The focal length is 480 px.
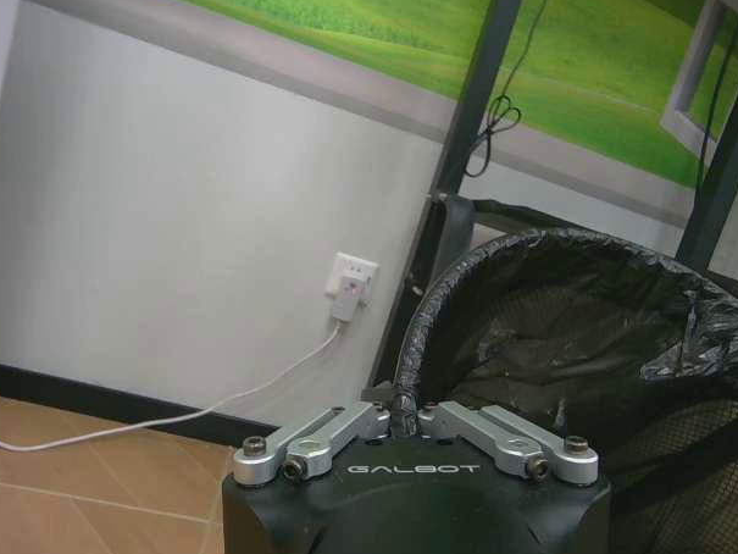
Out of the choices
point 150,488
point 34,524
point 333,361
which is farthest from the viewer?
point 333,361

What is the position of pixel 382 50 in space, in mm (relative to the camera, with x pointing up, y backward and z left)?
(416, -885, -25)

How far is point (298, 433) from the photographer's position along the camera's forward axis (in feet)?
0.455

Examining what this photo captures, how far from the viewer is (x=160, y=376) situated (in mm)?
926

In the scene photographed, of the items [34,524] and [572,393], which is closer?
[572,393]

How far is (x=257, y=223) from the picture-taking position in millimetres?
905

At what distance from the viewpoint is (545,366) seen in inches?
10.16

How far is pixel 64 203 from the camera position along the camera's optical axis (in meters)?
0.857

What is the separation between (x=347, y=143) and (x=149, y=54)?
0.373 metres

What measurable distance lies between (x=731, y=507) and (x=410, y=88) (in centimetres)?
83.3

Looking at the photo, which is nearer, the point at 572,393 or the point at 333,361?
the point at 572,393

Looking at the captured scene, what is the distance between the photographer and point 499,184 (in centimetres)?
95.5

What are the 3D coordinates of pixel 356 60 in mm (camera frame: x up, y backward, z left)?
(396, -882, 22)

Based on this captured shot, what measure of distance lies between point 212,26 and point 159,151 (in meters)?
0.239

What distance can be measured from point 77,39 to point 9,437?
26.55 inches

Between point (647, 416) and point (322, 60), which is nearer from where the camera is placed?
point (647, 416)

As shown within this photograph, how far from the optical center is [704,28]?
0.958m

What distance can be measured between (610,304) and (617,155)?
851 millimetres

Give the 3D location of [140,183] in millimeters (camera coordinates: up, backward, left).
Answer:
(168, -869, 412)

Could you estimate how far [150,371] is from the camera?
3.026ft

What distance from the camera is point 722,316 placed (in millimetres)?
241

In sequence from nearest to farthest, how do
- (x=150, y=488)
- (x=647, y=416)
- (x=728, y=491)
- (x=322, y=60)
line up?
(x=728, y=491) → (x=647, y=416) → (x=150, y=488) → (x=322, y=60)

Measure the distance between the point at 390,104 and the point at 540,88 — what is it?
11.80 inches
